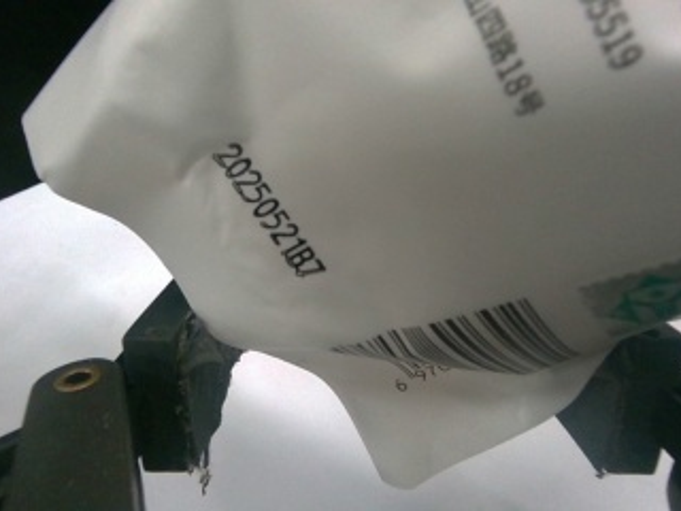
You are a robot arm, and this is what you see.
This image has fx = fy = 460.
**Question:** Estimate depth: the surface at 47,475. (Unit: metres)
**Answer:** Roughly 0.052 m from the viewpoint.

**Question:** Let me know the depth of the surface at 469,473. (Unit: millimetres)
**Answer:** Roughly 132 mm.

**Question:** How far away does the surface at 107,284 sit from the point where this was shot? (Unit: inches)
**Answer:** Its depth is about 9.3 in.

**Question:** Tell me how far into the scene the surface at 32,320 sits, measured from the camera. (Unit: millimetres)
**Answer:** Somewhere near 222 mm.

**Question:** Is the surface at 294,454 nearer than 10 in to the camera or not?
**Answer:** yes

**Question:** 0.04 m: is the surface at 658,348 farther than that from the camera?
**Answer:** yes

